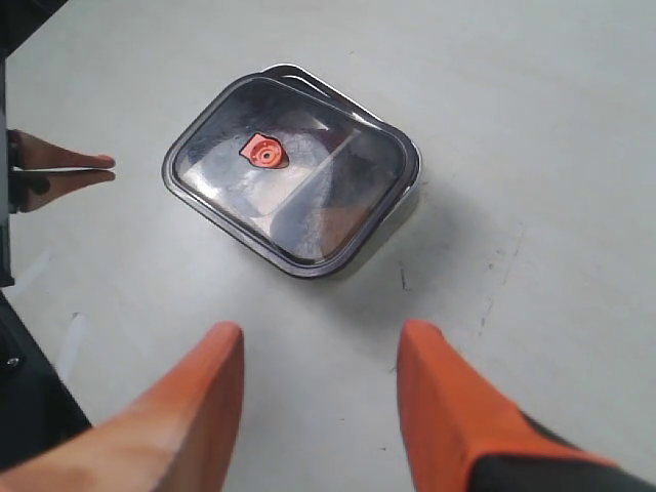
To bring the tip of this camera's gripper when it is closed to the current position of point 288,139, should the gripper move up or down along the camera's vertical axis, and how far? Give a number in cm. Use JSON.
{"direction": "up", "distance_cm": 11.0}

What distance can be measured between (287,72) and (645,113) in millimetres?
328

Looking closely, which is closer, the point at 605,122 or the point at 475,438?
the point at 475,438

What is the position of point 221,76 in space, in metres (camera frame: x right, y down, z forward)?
(-0.130, -0.184, 0.632)

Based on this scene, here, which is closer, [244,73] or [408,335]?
[408,335]

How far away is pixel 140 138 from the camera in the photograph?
2.057ft

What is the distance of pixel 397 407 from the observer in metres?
0.405

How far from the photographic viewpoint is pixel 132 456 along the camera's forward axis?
0.065 metres

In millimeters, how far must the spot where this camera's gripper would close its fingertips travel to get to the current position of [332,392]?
325

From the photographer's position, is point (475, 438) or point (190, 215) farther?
point (190, 215)

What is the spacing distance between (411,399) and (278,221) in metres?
0.335

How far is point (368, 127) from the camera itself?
446 millimetres

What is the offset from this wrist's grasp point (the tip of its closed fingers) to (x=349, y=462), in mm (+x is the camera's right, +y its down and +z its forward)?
(18, 156, 280)

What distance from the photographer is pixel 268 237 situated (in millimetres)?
431

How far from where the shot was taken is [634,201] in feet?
1.379

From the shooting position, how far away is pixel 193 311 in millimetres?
501

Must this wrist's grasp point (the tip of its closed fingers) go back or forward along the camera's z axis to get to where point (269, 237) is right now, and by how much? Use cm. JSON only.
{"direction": "forward", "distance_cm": 31.0}

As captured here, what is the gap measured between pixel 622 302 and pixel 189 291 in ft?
1.264

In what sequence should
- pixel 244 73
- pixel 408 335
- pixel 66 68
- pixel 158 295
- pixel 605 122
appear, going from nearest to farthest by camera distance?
pixel 408 335 < pixel 605 122 < pixel 158 295 < pixel 244 73 < pixel 66 68

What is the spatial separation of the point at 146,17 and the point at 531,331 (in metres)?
0.656

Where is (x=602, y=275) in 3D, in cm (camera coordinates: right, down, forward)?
(21.8, 4.0, 40.3)

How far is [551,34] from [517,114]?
0.100 metres

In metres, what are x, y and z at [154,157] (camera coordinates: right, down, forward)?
(-0.206, -0.080, 0.607)

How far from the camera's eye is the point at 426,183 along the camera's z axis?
0.484 meters

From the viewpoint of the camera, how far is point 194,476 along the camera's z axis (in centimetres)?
7.9

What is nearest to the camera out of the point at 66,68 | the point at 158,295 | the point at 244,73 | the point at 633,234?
the point at 633,234

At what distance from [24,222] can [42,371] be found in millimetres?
207
